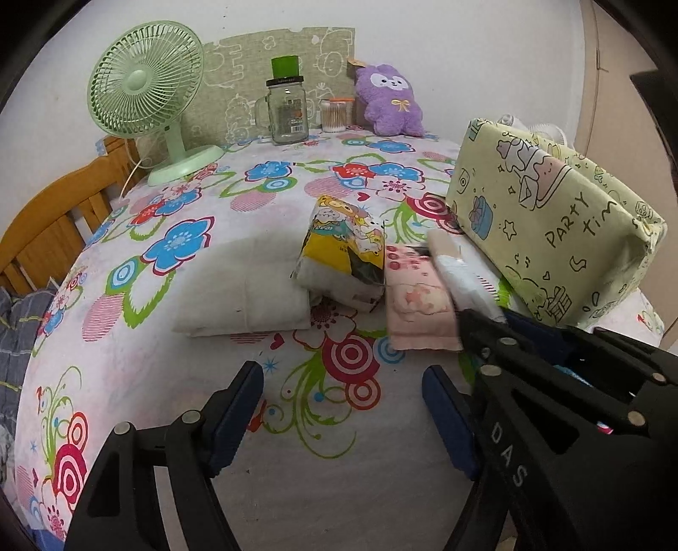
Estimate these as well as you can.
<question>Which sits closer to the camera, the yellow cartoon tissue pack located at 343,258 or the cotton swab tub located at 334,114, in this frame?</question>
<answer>The yellow cartoon tissue pack.</answer>
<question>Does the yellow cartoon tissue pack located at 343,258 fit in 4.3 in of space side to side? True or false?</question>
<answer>True.</answer>
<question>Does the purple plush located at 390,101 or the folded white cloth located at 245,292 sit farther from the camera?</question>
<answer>The purple plush.</answer>
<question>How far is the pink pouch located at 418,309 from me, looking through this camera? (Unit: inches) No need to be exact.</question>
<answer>~6 in.</answer>
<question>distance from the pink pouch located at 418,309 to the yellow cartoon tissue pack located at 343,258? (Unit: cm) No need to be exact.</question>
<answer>~5 cm.</answer>
